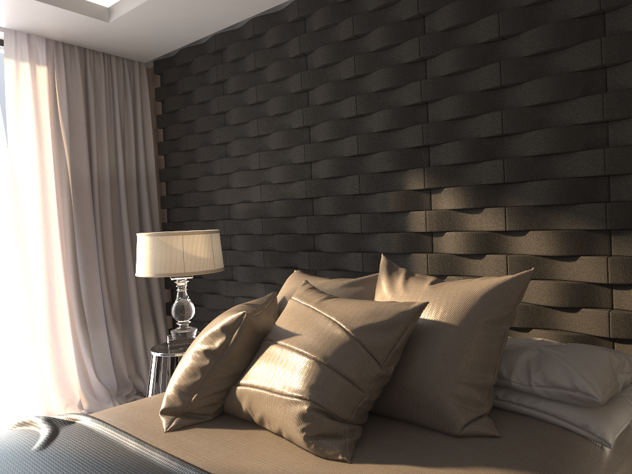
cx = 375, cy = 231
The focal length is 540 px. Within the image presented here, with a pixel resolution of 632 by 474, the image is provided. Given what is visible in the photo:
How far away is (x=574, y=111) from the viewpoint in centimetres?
206

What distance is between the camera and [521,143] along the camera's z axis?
7.26 feet

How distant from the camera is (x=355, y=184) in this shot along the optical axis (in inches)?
109

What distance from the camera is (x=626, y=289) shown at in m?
1.98

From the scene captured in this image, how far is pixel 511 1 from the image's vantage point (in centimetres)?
222

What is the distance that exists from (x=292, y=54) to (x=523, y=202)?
1612mm

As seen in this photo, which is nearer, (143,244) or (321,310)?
(321,310)

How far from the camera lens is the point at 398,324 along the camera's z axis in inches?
64.4

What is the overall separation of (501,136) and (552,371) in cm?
102

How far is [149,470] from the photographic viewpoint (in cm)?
142

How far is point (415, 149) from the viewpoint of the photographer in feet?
8.39

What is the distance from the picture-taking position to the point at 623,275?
1.96 meters

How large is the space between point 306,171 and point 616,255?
171 centimetres

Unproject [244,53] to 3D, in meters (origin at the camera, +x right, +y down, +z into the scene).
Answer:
(-0.80, -1.09, 3.33)

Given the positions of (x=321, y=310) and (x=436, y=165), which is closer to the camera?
(x=321, y=310)

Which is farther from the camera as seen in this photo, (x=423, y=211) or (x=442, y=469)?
(x=423, y=211)

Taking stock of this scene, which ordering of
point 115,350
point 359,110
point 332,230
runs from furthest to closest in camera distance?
point 115,350 → point 332,230 → point 359,110

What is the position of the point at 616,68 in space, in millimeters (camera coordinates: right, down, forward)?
(875, -592, 1973)

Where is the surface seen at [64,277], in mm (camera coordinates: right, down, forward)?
(-2040, 300, 3559)

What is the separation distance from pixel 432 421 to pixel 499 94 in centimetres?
136

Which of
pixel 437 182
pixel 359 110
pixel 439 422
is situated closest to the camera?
pixel 439 422

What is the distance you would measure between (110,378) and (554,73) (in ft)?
11.0

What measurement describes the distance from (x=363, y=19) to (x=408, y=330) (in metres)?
1.72
